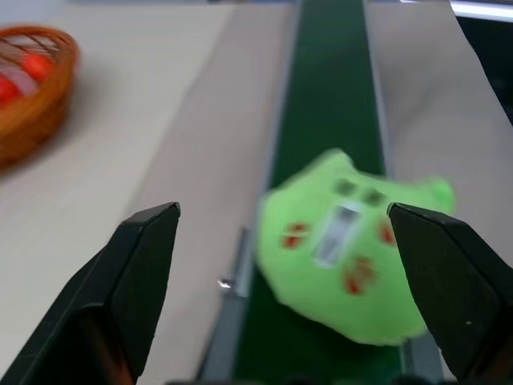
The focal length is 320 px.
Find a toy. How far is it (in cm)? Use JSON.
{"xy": [349, 265], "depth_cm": 13.6}
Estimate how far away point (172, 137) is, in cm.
35.8
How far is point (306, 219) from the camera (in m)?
0.156
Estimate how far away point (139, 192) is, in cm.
30.9
